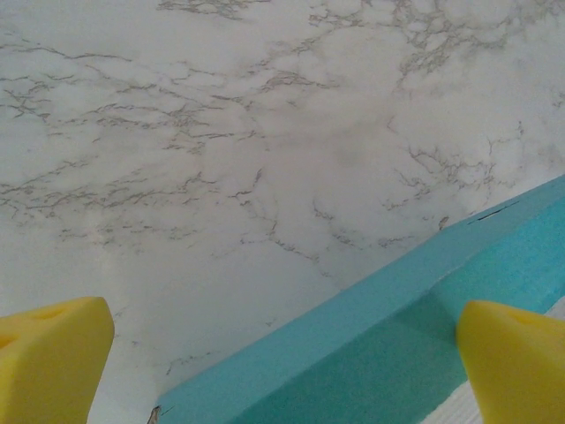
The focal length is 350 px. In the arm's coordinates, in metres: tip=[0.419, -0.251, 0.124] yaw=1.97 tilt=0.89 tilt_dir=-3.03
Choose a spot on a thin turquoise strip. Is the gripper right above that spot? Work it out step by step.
Thin turquoise strip: at (372, 357)
Where the gripper would land: (220, 321)
Error right in the picture ≈ 0.017 m
Error up in the picture ≈ -0.009 m
Picture right, in the arm's axes = (cos(yaw), sin(yaw)) = (cos(1.97), sin(1.97)) = (-0.389, 0.921)
Picture up, in the arm's axes = (-sin(yaw), cos(yaw)) = (-0.921, -0.389)
Move = error right × picture right + error up × picture up = 0.017 × (-0.389, 0.921) + (-0.009) × (-0.921, -0.389) = (0.002, 0.019) m
Target = tip + move = (0.419, -0.251) + (0.002, 0.019) = (0.421, -0.232) m
Length of the move = √(0.002² + 0.019²) = 0.019 m
Lined up (within 0.02 m)? 0.019 < 0.02, so yes
